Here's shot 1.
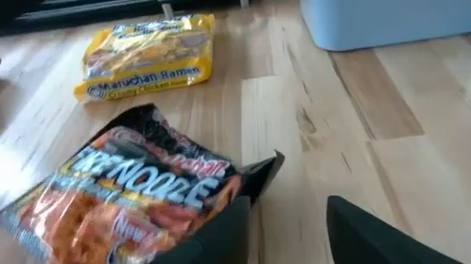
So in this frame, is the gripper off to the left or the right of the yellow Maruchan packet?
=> right
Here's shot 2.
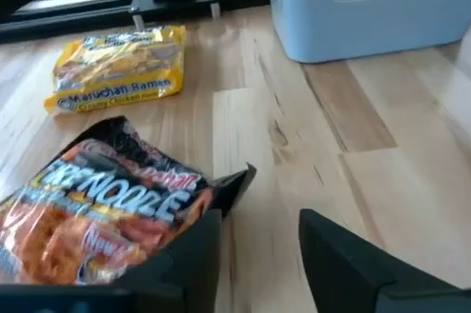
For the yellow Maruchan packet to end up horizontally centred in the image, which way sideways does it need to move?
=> right
